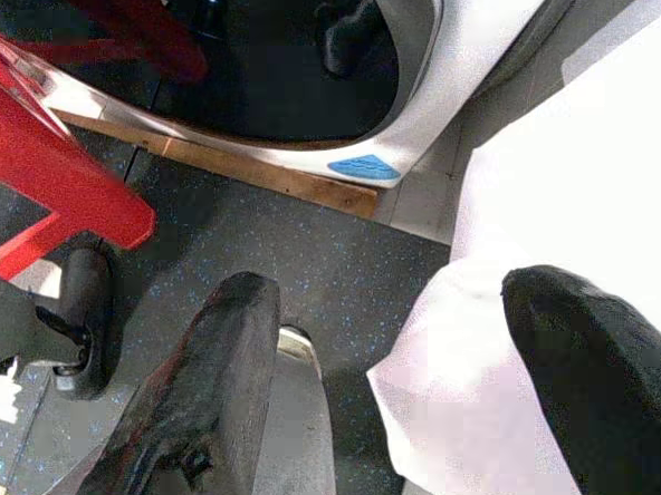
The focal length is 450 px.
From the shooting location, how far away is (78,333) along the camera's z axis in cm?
55.7

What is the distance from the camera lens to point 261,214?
25.08 inches

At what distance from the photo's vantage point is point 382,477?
0.611 meters

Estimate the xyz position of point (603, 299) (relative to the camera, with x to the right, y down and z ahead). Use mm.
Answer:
(46, 9, 76)

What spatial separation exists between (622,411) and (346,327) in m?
0.565

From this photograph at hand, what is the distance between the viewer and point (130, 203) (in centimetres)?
55.9

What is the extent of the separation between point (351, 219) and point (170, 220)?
0.256 m

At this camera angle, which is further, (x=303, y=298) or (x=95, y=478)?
(x=303, y=298)

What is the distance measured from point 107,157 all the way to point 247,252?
25.2cm

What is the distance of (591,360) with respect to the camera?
0.073 metres

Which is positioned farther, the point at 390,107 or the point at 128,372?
the point at 128,372

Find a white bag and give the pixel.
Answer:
[590,174]

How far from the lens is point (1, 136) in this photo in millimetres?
376

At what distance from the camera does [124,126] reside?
722mm

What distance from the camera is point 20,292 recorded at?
0.421 meters

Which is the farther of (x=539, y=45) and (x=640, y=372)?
(x=539, y=45)

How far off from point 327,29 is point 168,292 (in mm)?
414

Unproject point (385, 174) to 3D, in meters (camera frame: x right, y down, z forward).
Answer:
(0.079, -0.105, 0.649)
